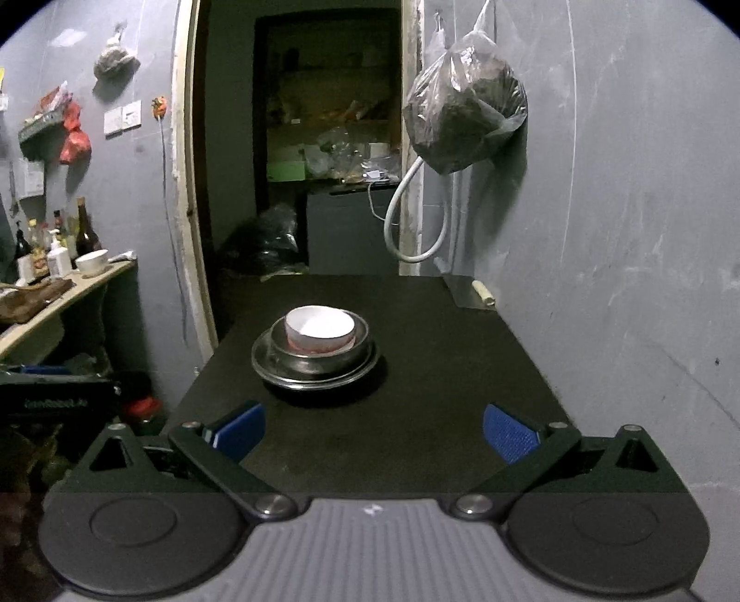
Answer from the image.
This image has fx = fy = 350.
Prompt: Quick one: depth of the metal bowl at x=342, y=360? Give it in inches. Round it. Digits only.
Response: 16

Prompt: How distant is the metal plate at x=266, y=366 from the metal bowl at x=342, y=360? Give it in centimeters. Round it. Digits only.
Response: 10

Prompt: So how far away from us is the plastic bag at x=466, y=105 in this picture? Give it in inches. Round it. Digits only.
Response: 17

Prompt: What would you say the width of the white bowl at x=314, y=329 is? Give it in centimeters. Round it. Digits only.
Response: 8

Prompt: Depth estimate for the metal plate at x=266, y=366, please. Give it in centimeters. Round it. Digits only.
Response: 41

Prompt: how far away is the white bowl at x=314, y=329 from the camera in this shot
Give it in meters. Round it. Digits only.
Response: 0.41

